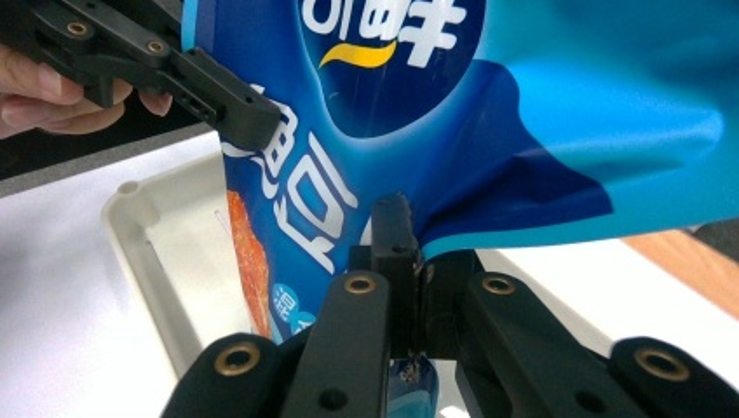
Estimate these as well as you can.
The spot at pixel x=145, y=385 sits 220 mm from the camera.
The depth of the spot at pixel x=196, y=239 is 293 mm.
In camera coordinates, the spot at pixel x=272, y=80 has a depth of 146 mm.
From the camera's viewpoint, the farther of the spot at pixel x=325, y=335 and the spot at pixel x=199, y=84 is the spot at pixel x=199, y=84.
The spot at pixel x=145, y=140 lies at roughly 1155 mm from the camera.
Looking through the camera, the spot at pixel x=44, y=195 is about 321 mm away.
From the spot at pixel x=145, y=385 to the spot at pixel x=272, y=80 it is 194 mm.
